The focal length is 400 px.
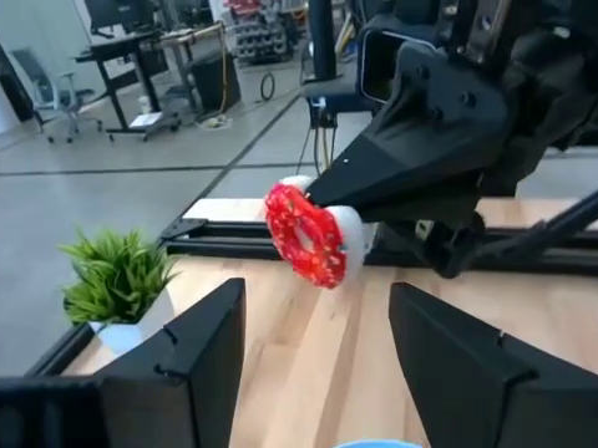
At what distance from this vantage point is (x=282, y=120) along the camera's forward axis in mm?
4022

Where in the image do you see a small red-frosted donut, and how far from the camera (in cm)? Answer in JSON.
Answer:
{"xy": [305, 237], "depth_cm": 15.9}

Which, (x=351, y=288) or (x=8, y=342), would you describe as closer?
(x=351, y=288)

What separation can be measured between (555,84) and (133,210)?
293.9cm

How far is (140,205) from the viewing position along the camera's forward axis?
2862 millimetres

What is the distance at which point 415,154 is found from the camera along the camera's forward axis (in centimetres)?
16.3

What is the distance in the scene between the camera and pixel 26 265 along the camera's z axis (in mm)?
2408

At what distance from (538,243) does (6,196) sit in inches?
163.57

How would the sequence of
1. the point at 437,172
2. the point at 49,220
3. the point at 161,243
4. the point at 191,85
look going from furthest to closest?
the point at 191,85
the point at 49,220
the point at 161,243
the point at 437,172

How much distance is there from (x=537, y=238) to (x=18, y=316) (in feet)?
7.594

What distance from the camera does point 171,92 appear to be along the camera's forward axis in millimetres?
4514

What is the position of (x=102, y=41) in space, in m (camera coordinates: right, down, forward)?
(-1.885, -1.752, 3.797)

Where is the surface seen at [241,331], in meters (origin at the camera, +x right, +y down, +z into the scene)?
(-0.013, 0.025, 0.093)

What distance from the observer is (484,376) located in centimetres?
6.7

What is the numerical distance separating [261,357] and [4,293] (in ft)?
7.807

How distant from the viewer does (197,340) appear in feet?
0.227

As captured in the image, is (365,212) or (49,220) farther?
(49,220)

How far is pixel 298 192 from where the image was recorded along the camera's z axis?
16.3 centimetres
